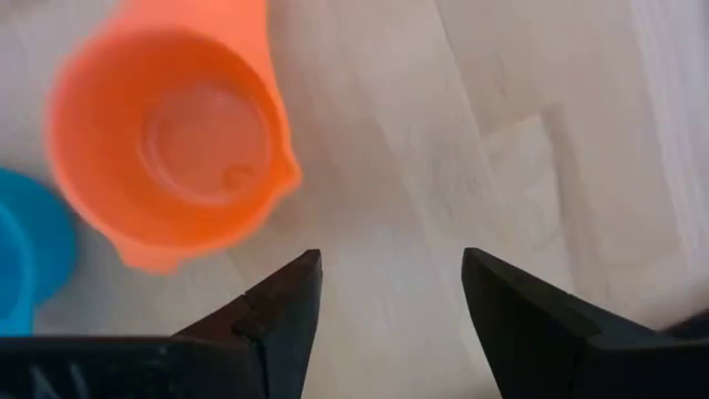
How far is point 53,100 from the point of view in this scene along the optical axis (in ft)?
0.36

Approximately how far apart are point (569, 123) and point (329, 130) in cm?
11.9

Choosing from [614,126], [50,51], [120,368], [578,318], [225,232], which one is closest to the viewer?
[120,368]

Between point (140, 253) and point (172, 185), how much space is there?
0.05 metres

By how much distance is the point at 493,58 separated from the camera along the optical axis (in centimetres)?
16.9

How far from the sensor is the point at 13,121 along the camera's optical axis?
0.500 feet

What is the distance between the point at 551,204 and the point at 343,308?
118 mm

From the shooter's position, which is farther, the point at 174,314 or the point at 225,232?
the point at 174,314

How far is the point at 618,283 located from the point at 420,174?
128 mm

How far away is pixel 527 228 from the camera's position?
0.18m

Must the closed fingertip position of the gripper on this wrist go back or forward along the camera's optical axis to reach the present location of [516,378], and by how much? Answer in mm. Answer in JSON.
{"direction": "back", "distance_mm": 32}

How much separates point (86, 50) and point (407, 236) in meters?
0.14

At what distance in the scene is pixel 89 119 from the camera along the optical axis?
12.1 cm

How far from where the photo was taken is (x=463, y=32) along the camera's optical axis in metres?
0.17

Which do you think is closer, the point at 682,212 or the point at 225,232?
the point at 225,232

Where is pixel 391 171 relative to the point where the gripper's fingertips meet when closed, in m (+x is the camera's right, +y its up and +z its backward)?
(0.007, 0.033, -0.063)

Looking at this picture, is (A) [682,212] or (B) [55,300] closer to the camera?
(B) [55,300]

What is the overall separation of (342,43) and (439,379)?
17.7cm

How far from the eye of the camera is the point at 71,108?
11.3 cm

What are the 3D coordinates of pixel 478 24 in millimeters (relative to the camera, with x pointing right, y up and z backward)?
(57, 82, -166)

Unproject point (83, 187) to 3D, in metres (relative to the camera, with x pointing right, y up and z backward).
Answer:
(-0.089, 0.005, -0.117)

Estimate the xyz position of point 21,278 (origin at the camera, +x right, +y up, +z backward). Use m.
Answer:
(-0.122, -0.028, -0.130)

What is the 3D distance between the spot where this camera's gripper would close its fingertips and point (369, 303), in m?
0.08

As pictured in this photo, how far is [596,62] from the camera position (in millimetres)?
174

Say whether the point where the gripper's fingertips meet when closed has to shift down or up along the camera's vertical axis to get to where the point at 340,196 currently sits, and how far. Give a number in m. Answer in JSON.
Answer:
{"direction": "up", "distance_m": 0.021}

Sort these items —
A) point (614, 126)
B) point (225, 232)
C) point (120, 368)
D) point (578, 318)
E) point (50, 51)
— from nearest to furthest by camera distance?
point (120, 368) → point (578, 318) → point (225, 232) → point (50, 51) → point (614, 126)

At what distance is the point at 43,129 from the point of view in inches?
6.07
